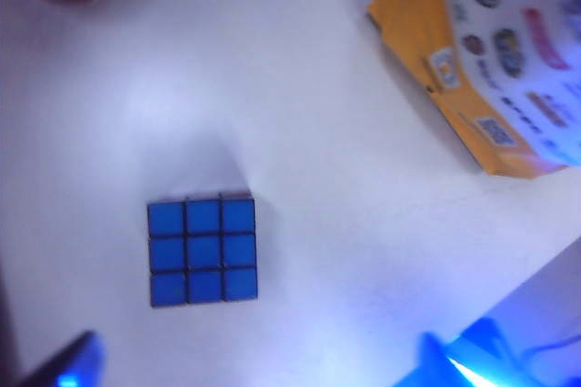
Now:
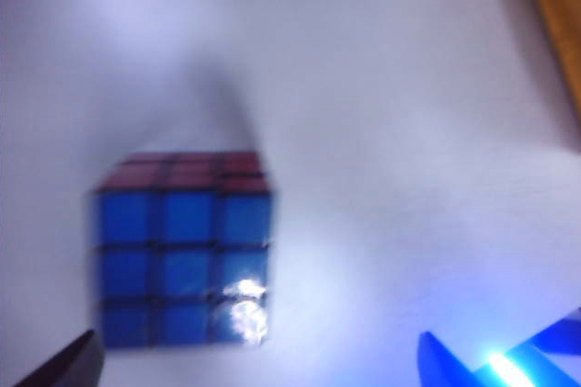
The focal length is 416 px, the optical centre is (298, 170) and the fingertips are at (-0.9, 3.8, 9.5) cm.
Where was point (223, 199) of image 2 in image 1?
[224, 205]
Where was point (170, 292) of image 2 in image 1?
[195, 264]
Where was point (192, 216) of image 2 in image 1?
[206, 216]
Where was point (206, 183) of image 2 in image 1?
[214, 197]
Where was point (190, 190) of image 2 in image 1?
[204, 201]
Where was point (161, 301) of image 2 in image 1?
[190, 271]
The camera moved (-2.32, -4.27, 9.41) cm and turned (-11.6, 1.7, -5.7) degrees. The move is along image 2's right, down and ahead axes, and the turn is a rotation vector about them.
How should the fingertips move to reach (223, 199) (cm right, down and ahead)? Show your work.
Match in image 1: (224, 205)
Lens distortion: small
Without the rotation = (224, 205) rotated by (11.6, -1.7, 5.7) degrees = (212, 112)
Parallax in y = 112 - 199 = -87 px
Pixels from centre = 112 - 170 = -58 px
Depth = (focal length * move down - pixels from centre * move ahead) / parallax = (416 * (-4.27) - (-58) * 9.41) / (-87) = (-1776.32 - (-545.78)) / (-87) = -1230.54 / (-87) = 14.1 cm
Right of the camera = (x - centre x) * depth / focal length = (223 - 298) * 14.1 / 416 = -2.5 cm
Down from the camera = (y - centre y) * depth / focal length = (199 - 170) * 14.1 / 416 = 1.0 cm
Offset = (right, down, depth) - fingertips = (-2.5, 1.0, 14.1) - (-0.9, 3.8, 9.5) = (-1.6, -2.8, 4.6) cm
Is that point where the fingertips would close? no
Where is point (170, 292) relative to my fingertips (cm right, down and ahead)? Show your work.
Match in image 1: (195, 264)
Lens distortion: small
Without the rotation = (195, 264) rotated by (11.6, -1.7, 5.7) degrees = (180, 168)
Parallax in y = 168 - 292 = -124 px
Pixels from centre = 168 - 170 = -2 px
Depth = (focal length * move down - pixels from centre * move ahead) / parallax = (416 * (-4.27) - (-2) * 9.41) / (-124) = (-1776.32 - (-18.82)) / (-124) = -1757.5 / (-124) = 14.2 cm
Right of the camera = (x - centre x) * depth / focal length = (170 - 298) * 14.2 / 416 = -4.4 cm
Down from the camera = (y - centre y) * depth / focal length = (292 - 170) * 14.2 / 416 = 4.2 cm
Offset = (right, down, depth) - fingertips = (-4.4, 4.2, 14.2) - (-0.9, 3.8, 9.5) = (-3.5, 0.4, 4.7) cm
Is that point where the fingertips would close? no
